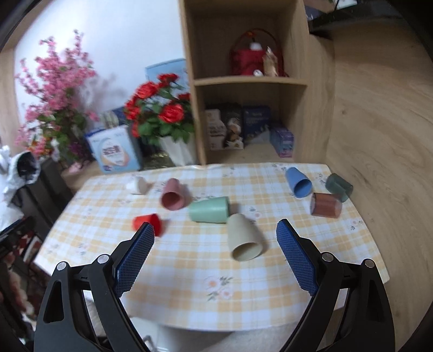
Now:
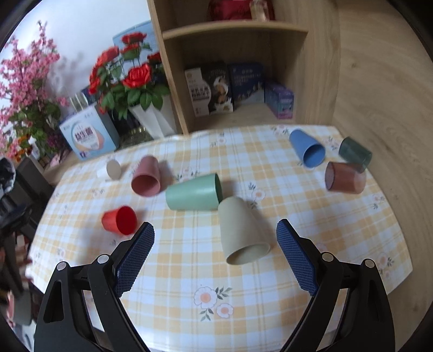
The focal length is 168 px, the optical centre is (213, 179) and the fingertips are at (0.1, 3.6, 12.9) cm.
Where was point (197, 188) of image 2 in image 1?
[213, 206]
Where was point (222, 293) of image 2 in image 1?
[225, 280]
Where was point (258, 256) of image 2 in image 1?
[253, 256]
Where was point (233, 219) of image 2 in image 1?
[237, 227]
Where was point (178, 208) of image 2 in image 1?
[196, 220]
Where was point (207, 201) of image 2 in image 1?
[220, 215]
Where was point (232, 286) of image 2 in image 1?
[233, 276]
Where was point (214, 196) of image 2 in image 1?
[224, 213]
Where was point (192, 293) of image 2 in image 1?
[202, 280]
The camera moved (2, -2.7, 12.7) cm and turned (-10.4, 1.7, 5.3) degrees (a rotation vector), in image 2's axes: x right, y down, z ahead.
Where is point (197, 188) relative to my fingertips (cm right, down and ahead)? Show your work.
Same point in image 1: (213, 206)
Lens distortion: small
Corrected for the turn = (213, 206) rotated by (10.4, -1.7, -5.3) degrees = (209, 175)
Shift in y = 175 - 188 = -13 px
Pixels from centre = 175 - 179 = -4 px
Depth = (focal length · move down - pixels from centre · move ahead) / shift = (168 · (-2.7) - (-4) · 12.7) / (-13) = (-453.6 - (-50.8)) / (-13) = -402.8 / (-13) = 31.0 cm
Right of the camera = (x - centre x) · depth / focal length = (197 - 213) · 31.0 / 168 = -3.0 cm
Down from the camera = (y - centre y) · depth / focal length = (188 - 179) · 31.0 / 168 = 1.7 cm
Offset = (right, down, depth) - fingertips = (-3.0, 1.7, 31.0) - (0.1, 3.6, 12.9) = (-3.1, -1.9, 18.1) cm
Would the fingertips close on that exact spot? no
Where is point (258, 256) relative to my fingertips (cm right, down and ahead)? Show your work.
Same point in image 1: (253, 256)
Lens distortion: large, but it has little effect on this depth
Corrected for the turn = (253, 256) rotated by (10.4, -1.7, -5.3) degrees = (251, 218)
Shift in y = 218 - 256 = -38 px
Pixels from centre = 218 - 179 = 39 px
Depth = (focal length · move down - pixels from centre · move ahead) / shift = (168 · (-2.7) - 39 · 12.7) / (-38) = (-453.6 - 495.3) / (-38) = -948.9 / (-38) = 25.0 cm
Right of the camera ≈ 7.4 cm
Down from the camera ≈ 12.6 cm
Offset = (right, down, depth) - fingertips = (7.4, 12.6, 25.0) - (0.1, 3.6, 12.9) = (7.3, 9.0, 12.1) cm
Would the fingertips close on that exact spot? no
